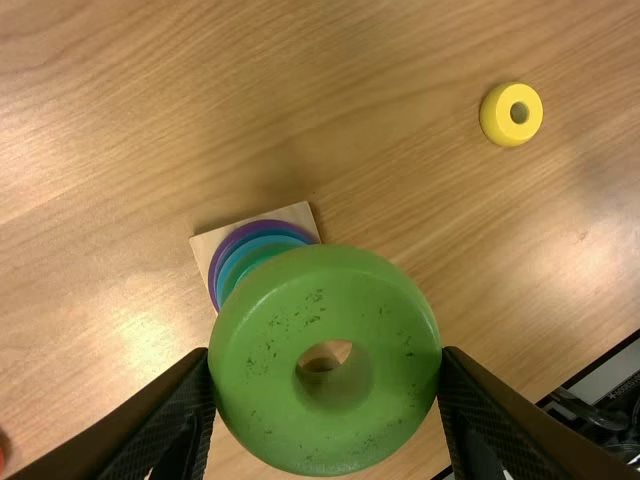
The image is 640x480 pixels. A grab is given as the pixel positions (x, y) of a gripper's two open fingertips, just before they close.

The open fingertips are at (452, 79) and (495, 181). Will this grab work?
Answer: No

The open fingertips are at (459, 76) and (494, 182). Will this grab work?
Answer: No

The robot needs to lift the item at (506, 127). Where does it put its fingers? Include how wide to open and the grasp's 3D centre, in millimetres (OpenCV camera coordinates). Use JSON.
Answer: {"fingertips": [[494, 73], [514, 158]], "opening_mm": 70, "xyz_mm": [147, -98, 315]}

